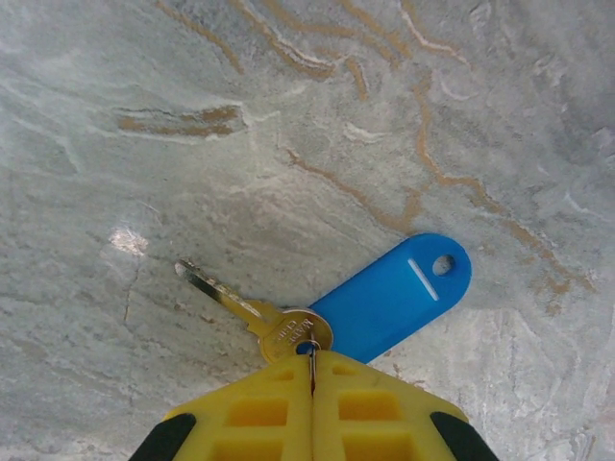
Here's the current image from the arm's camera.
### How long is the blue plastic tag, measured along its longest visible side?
Roughly 3.8 cm.

